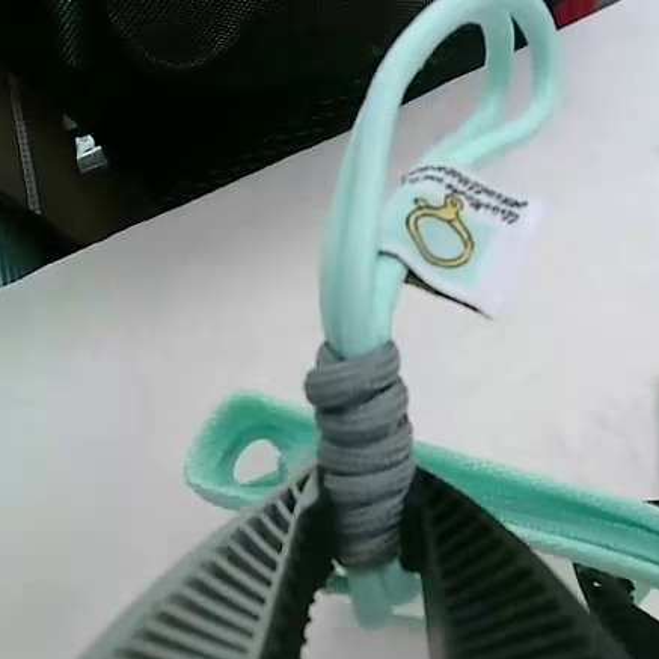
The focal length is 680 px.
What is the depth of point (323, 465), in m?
0.119
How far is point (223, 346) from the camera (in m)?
0.442
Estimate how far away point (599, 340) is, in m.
0.389
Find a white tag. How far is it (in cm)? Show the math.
Position in the image: (460, 232)
Endpoints: (389, 203), (519, 262)
Size in pixels = √((519 − 389)² + (262 − 203)²) = 143 px
Actual size ≈ 2.5 cm
Depth = focal length × actual size / size in pixels = 680 × 2.5 / 143 = 11.9 cm
